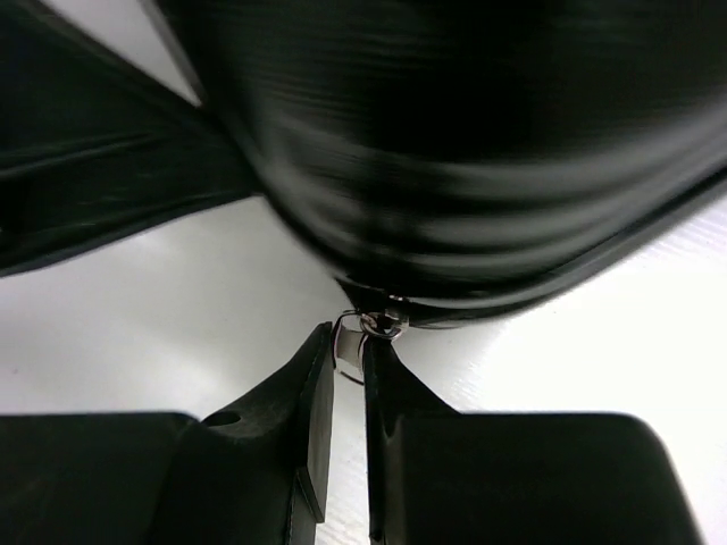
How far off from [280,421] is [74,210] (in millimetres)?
85

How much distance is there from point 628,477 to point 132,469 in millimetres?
34

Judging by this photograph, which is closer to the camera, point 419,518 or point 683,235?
point 419,518

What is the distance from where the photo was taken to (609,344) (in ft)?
0.751

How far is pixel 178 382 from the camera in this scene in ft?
0.795

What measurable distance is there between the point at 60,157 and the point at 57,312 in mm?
185

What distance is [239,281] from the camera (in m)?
0.252

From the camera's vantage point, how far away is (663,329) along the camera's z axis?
228 millimetres

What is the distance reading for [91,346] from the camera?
25.0cm

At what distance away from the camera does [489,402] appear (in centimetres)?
22.7

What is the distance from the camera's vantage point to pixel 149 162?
0.400 ft

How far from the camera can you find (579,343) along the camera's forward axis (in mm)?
230

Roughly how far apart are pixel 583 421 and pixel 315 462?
7.0 centimetres

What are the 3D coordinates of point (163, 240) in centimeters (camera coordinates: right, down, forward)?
(-11.8, -2.1, 26.1)

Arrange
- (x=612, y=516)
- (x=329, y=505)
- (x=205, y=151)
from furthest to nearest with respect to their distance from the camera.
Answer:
(x=329, y=505), (x=205, y=151), (x=612, y=516)

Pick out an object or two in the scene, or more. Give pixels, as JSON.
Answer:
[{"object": "luggage", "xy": [477, 147]}]

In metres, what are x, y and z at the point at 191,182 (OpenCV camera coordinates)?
(-0.050, -0.027, 0.128)

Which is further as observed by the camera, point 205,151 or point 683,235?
point 683,235
